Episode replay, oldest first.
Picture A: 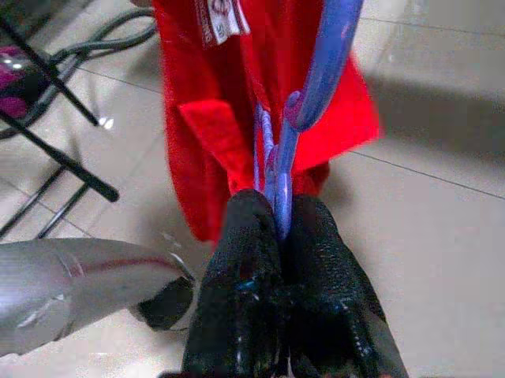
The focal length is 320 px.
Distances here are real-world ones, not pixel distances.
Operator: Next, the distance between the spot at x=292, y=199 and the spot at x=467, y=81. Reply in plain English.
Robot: It's about 1047 mm.
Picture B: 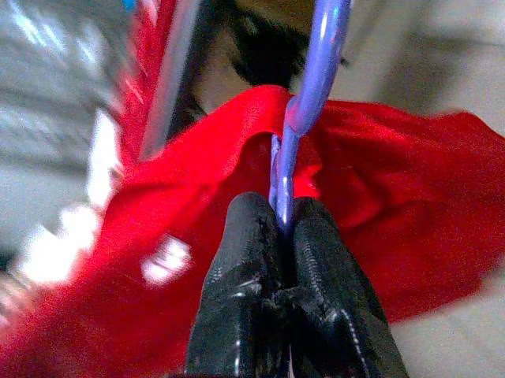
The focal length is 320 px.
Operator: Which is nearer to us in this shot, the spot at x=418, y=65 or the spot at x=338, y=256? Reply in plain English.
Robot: The spot at x=338, y=256, by the look of it.
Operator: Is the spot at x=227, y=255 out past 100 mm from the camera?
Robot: nope
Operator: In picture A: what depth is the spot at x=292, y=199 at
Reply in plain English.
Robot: 84 mm, roughly.
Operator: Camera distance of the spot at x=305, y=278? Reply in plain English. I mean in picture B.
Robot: Somewhere near 64 mm.
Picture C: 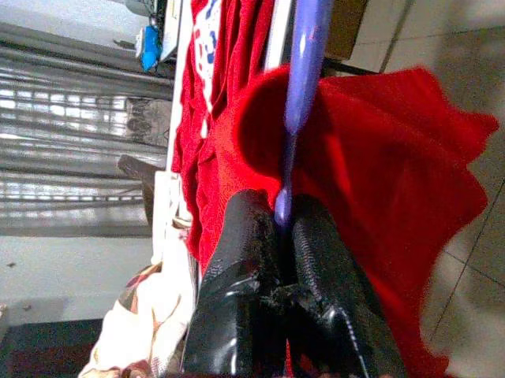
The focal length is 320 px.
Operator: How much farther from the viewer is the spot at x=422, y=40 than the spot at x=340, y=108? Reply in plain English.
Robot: Depth difference is 857 mm.
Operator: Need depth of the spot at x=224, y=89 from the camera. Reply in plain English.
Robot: About 310 mm.
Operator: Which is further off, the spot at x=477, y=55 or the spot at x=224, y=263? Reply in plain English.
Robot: The spot at x=477, y=55.
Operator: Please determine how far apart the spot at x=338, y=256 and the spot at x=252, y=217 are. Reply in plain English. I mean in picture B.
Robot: approx 21 mm
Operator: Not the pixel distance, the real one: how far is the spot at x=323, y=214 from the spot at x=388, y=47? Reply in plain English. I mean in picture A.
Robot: Somewhere around 1115 mm.
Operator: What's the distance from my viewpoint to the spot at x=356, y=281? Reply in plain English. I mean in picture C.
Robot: Maybe 63 mm.
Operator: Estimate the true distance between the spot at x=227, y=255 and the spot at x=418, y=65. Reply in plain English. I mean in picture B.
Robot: roughly 1033 mm
